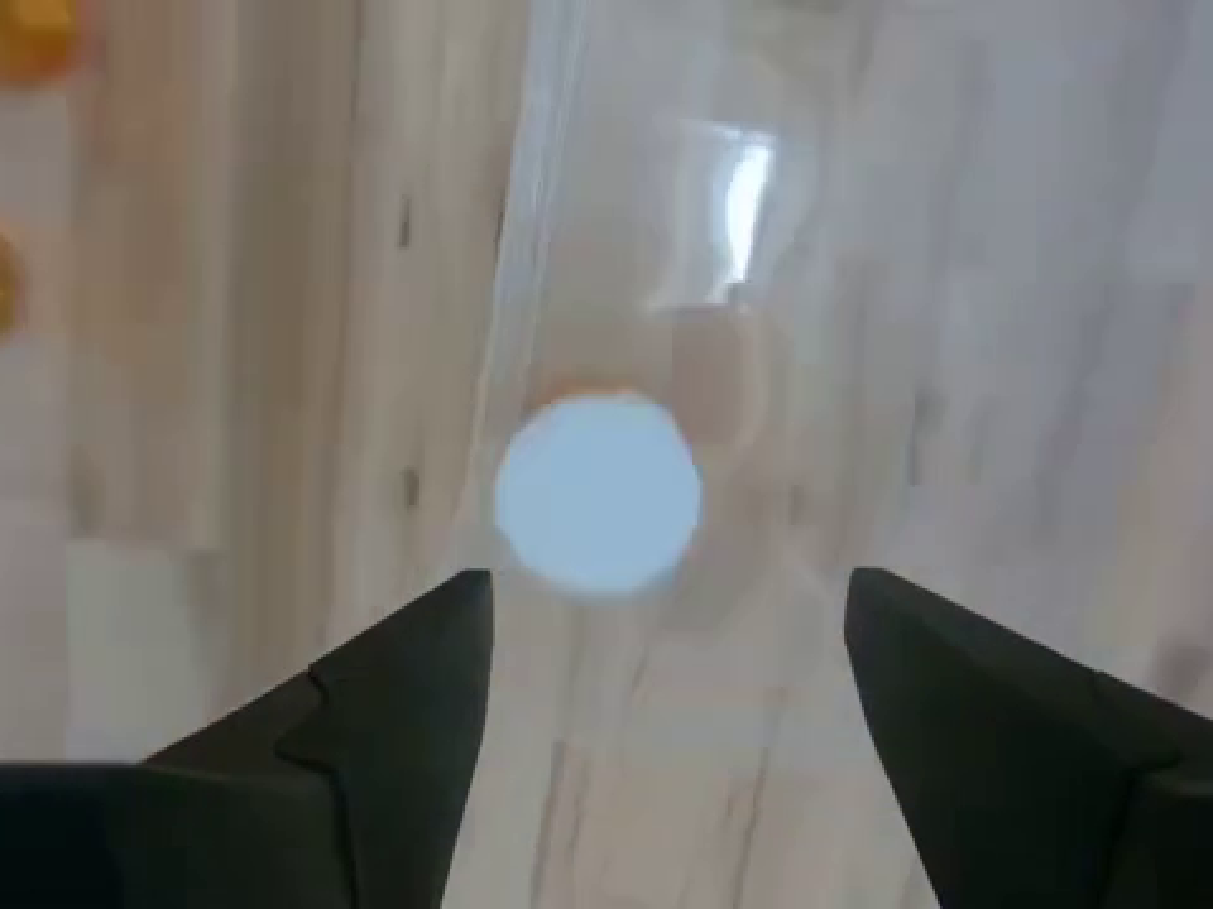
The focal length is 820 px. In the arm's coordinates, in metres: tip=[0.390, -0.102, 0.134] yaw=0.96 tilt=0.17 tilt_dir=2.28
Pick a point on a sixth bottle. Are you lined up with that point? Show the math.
Sixth bottle: at (600, 493)
Going straight down, the gripper lands at: (629, 480)
Error right in the image ≈ -0.006 m
Error up in the image ≈ -0.003 m
Image right, in the arm's axes = (cos(yaw), sin(yaw)) = (cos(0.96), sin(0.96)) = (0.574, 0.819)
Image up, in the arm's axes = (-sin(yaw), cos(yaw)) = (-0.819, 0.574)
Move = error right × image right + error up × image up = -0.006 × (0.574, 0.819) + (-0.003) × (-0.819, 0.574) = (-0.001, -0.007) m
New position = tip + move = (0.390, -0.102) + (-0.001, -0.007) = (0.389, -0.109) m
Length of the move = √((-0.001)² + (-0.007)²) = 0.007 m
Lined up (within 0.02 m)? 0.007 < 0.02, so yes
